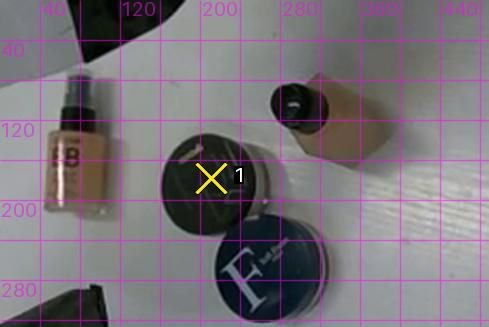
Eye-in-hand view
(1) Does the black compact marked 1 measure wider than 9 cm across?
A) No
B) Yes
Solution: A
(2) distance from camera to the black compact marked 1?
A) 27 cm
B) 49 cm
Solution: B
